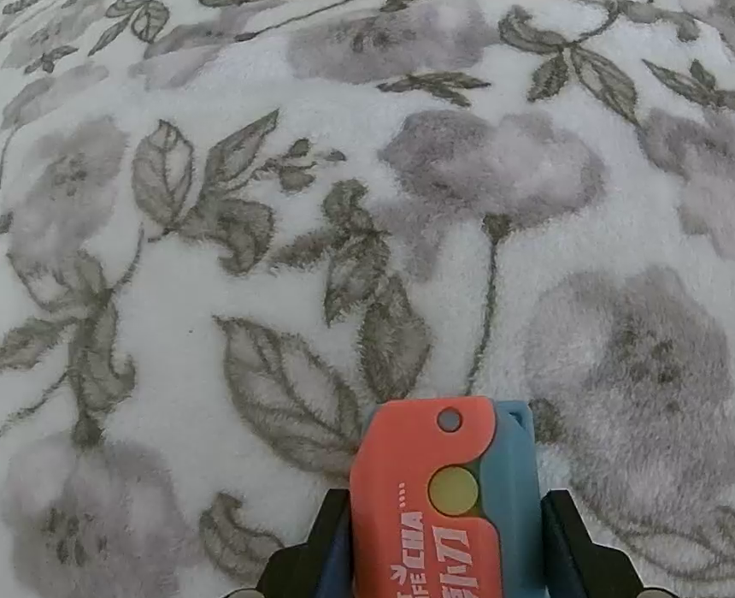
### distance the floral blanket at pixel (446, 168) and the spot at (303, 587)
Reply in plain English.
Looks like 28.6 centimetres.

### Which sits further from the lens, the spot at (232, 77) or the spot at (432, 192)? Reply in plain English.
the spot at (232, 77)

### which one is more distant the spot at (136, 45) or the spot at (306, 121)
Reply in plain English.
That's the spot at (136, 45).

